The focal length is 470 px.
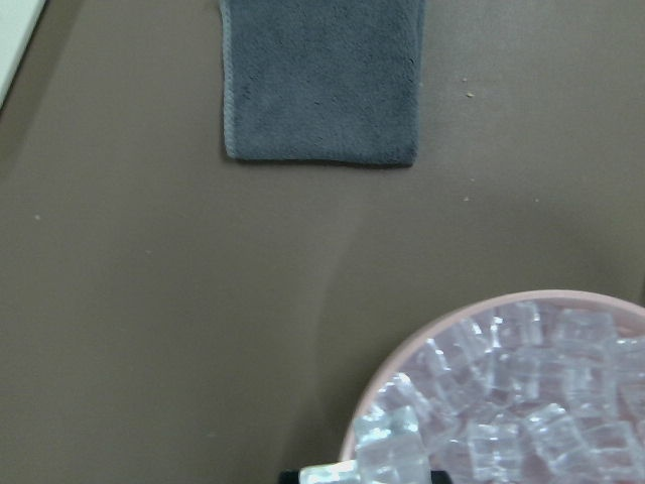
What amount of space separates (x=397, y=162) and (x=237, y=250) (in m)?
0.118

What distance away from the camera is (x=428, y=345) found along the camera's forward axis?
0.222 metres

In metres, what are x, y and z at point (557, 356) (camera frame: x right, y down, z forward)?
(0.118, 0.058, 0.235)

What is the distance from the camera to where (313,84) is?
298 millimetres

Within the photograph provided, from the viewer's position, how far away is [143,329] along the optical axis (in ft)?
0.995

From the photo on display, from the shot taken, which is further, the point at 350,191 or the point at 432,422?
the point at 350,191

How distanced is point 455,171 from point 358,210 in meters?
0.068

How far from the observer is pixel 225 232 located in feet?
0.999

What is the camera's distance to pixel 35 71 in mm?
304

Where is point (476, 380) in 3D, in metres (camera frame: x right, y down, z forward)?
(0.077, 0.071, 0.236)

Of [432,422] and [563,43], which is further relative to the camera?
[563,43]

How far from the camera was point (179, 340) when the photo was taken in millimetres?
304

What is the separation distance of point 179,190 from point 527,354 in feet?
0.746

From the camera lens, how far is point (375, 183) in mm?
306

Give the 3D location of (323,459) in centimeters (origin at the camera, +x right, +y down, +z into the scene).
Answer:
(0.0, 14.2, 30.3)

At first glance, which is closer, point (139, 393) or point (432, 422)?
point (432, 422)

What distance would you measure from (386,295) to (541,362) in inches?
3.98

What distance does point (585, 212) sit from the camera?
306 mm

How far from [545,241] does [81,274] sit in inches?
11.98

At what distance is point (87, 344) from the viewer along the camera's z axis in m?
0.303

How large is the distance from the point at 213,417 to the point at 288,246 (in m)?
0.122
